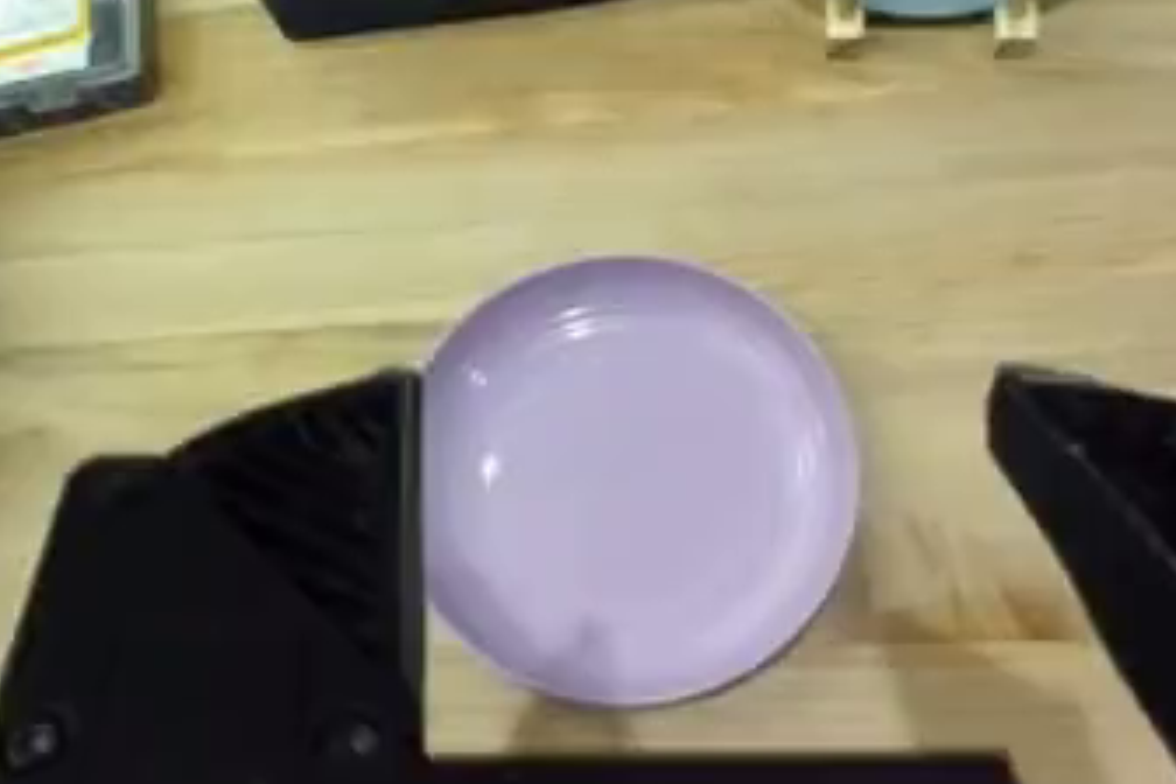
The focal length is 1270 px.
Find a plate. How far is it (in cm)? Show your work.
Location: (638, 467)
Edge pixels: (640, 260), (640, 705)
Apparent span = 705 - 260 = 445 px
Physical span ~ 17.4 cm
Distance from the camera = focal length * physical span / apparent span = 1270 * 17.4 / 445 = 49.7 cm
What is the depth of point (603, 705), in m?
0.457
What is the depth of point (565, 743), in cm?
47.0
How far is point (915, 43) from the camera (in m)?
0.560
